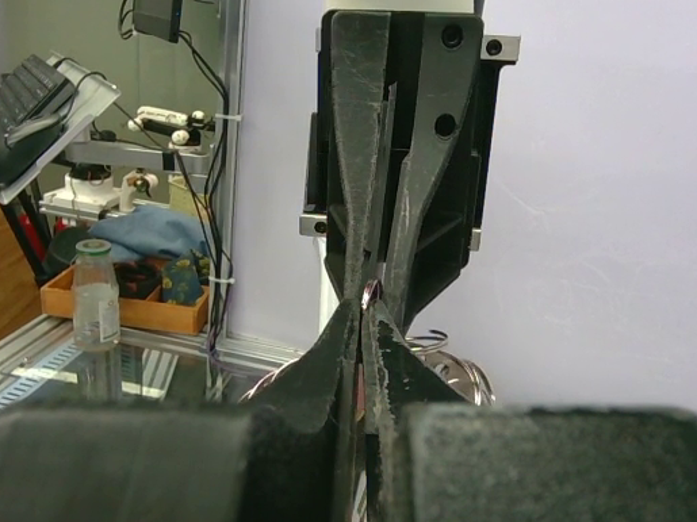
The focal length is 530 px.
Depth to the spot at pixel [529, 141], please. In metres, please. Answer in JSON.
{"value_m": 0.723}

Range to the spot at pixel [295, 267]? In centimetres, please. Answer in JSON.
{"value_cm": 85.4}

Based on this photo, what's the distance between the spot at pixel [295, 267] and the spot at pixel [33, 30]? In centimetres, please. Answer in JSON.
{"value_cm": 228.7}

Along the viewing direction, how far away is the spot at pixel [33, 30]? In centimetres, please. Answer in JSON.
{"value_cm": 238.1}

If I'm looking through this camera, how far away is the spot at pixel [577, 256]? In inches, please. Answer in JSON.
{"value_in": 30.1}

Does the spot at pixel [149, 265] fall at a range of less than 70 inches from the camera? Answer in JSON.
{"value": true}

